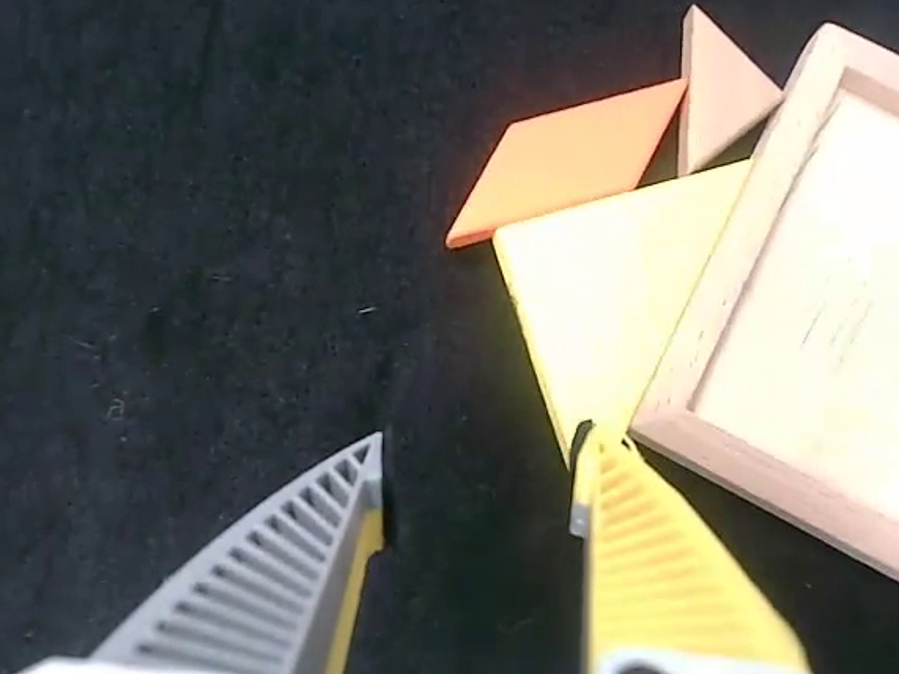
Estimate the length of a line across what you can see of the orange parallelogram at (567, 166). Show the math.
Real size ~ 2.5 cm
Edge pixels: (549, 114), (580, 203)
Size in pixels = sqrt((580 - 549)**2 + (203 - 114)**2) = 94 px
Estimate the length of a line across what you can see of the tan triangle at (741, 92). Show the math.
Real size ~ 2.5 cm
Edge pixels: (686, 90), (780, 94)
Size in pixels = sqrt((780 - 686)**2 + (94 - 90)**2) = 94 px
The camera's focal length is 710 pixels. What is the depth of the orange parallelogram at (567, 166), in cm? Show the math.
Distance = focal length * real size / size in pixels = 710 * 2.5 / 94 = 18.9 cm
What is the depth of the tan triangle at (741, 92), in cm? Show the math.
Distance = focal length * real size / size in pixels = 710 * 2.5 / 94 = 18.9 cm
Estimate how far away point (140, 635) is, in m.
0.088
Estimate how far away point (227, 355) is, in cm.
17.3
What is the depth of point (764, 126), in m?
0.186
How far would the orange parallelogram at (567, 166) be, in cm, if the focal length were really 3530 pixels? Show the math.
Distance = focal length * real size / size in pixels = 3530 * 2.5 / 94 = 93.9 cm
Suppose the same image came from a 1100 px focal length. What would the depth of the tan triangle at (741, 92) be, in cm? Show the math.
Distance = focal length * real size / size in pixels = 1100 * 2.5 / 94 = 29.3 cm
